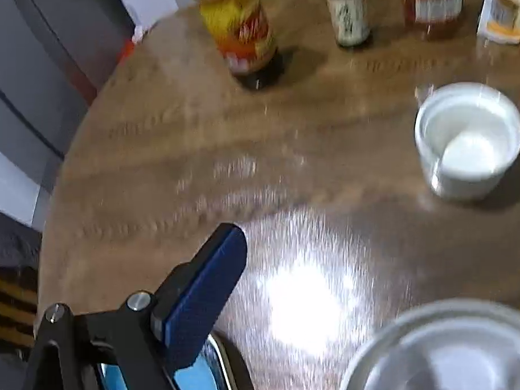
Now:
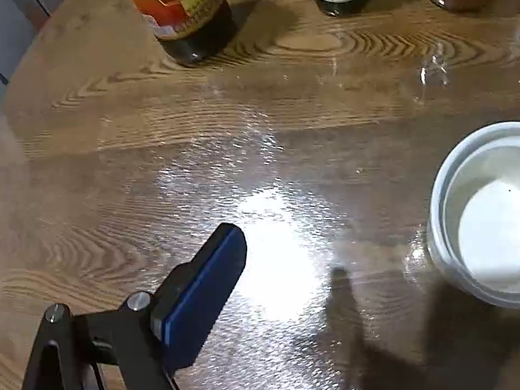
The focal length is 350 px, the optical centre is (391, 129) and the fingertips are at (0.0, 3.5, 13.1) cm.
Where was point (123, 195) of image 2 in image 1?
[212, 176]
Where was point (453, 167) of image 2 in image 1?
[424, 117]
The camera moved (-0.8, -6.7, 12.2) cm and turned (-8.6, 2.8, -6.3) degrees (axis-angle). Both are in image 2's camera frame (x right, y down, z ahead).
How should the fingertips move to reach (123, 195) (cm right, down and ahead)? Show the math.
In image 1: (212, 176)
Lens distortion: too large to triangulate
Estimated depth ≈ 19.4 cm
Right of the camera ≈ -19.2 cm
Down from the camera ≈ 4.7 cm
Offset = (right, down, depth) − fingertips = (-19.2, 4.7, 19.4) − (0.0, 3.5, 13.1) = (-19.2, 1.2, 6.3) cm
Between the fingers? no
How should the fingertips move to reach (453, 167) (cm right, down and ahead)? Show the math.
In image 1: (424, 117)
Lens distortion: small
Corrected for the turn = (424, 117) rotated by (8.6, -2.8, 6.3) degrees = (411, 67)
Disparity in y = 67 − 167 = -100 px
Pixels from centre = 67 − 129 = -62 px
Depth = (focal length × move down − pixels from centre × move ahead) / disparity = (350 × (-6.7) − (-62) × 12.2) / (-100) = (-2345 − (-756.4)) / (-100) = -1588.6 / (-100) = 15.9 cm
Right of the camera = (x − centre x) × depth / focal length = (453 − 391) × 15.9 / 350 = 2.8 cm
Down from the camera = (y − centre y) × depth / focal length = (167 − 129) × 15.9 / 350 = 1.7 cm
Offset = (right, down, depth) − fingertips = (2.8, 1.7, 15.9) − (0.0, 3.5, 13.1) = (2.8, -1.8, 2.8) cm
Between the fingers? no
